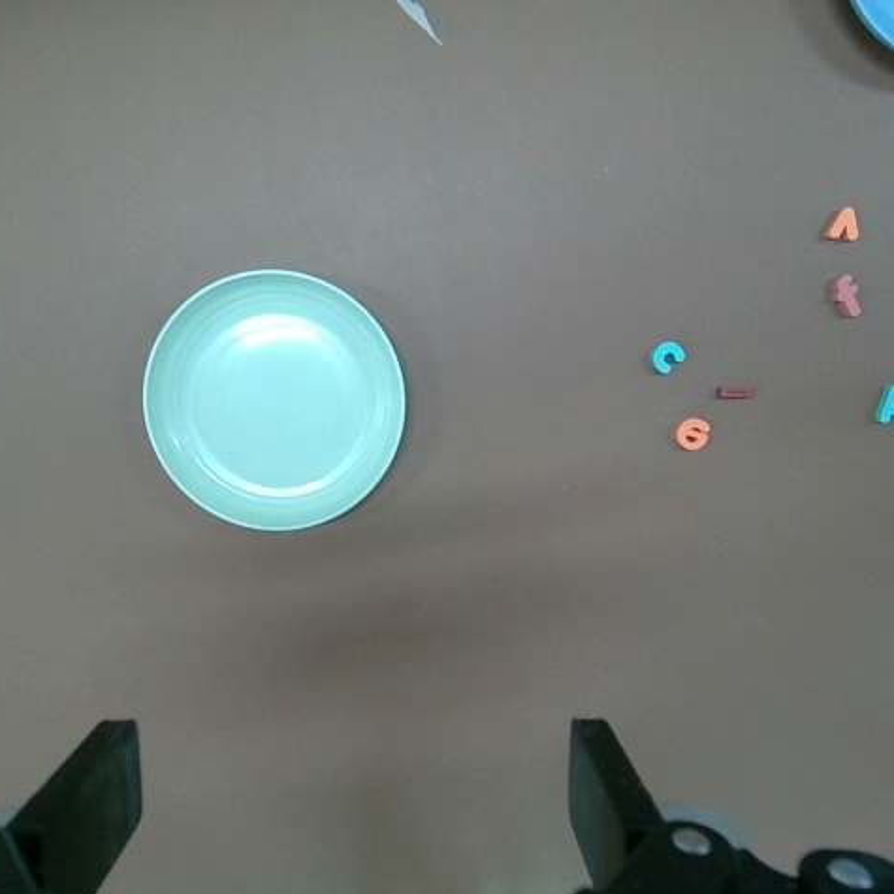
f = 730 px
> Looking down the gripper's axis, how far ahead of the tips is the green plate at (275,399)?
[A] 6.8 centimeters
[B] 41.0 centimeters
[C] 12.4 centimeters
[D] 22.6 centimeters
B
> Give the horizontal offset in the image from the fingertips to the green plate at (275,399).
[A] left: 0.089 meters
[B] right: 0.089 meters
A
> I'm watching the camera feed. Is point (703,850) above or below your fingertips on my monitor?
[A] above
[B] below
B
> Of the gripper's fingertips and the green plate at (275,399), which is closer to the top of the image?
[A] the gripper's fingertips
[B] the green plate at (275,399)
B
